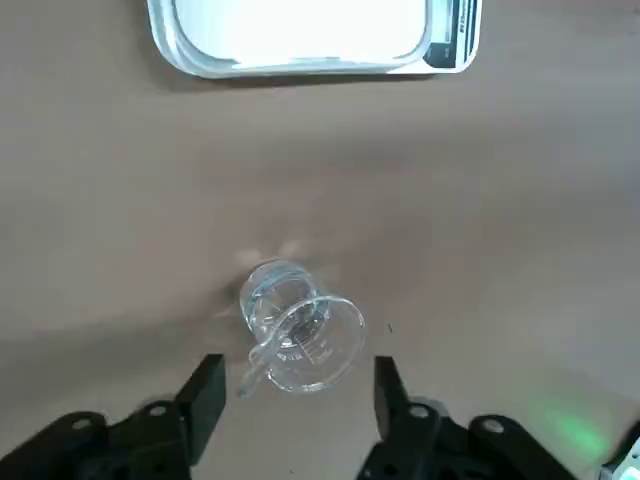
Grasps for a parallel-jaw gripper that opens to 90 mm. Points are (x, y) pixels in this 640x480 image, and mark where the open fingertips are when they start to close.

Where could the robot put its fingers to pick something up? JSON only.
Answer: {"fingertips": [[270, 384], [358, 292]]}

